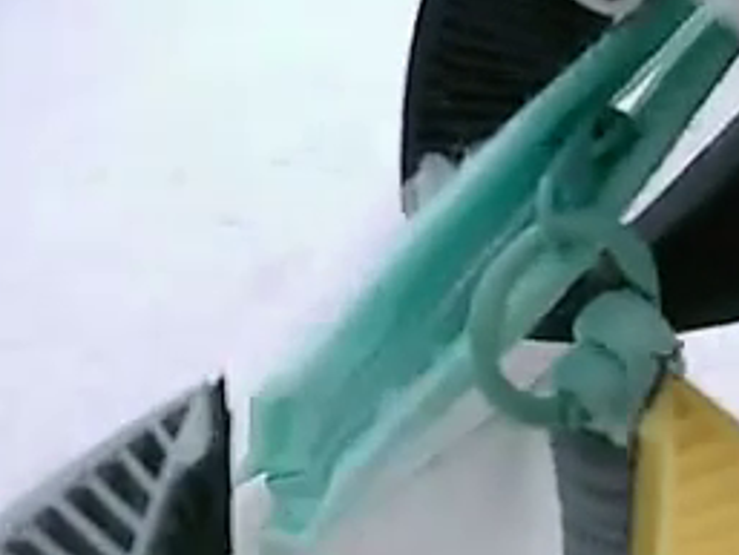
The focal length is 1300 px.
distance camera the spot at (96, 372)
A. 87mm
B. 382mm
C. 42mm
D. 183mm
B.
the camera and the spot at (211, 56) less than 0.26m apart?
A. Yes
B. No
B.
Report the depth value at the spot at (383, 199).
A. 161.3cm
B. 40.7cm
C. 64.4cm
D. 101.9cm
B.
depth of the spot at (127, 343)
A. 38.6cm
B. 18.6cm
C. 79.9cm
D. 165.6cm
A.
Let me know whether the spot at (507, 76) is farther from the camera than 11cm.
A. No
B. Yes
B.
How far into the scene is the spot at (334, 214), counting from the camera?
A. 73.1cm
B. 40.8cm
B.
